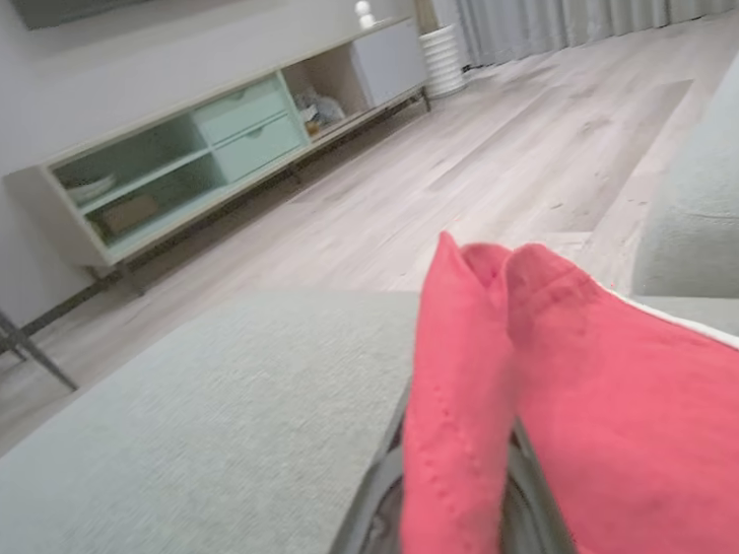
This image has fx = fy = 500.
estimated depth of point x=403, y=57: 276.7 cm
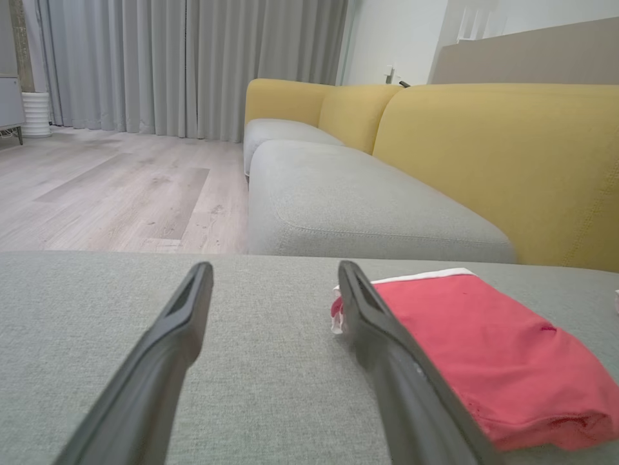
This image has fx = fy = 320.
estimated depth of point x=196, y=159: 249.5 cm
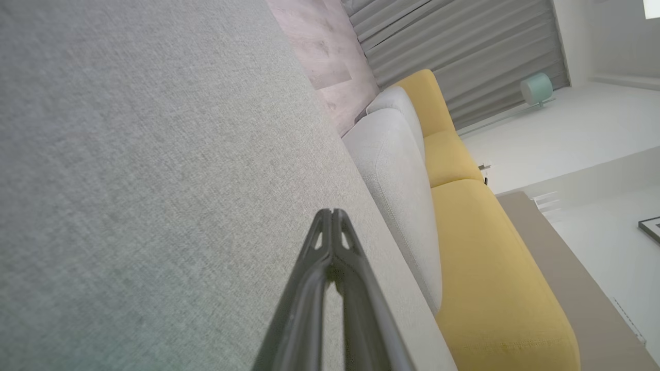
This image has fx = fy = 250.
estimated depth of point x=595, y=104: 221.3 cm
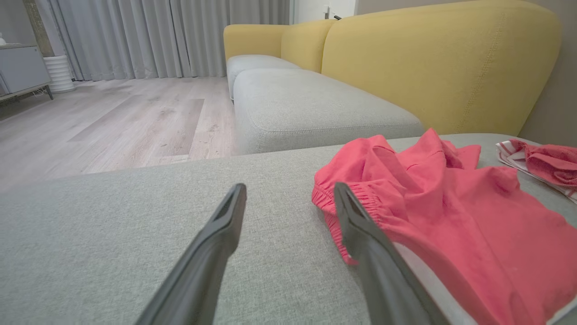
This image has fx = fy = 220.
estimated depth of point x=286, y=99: 71.5 cm
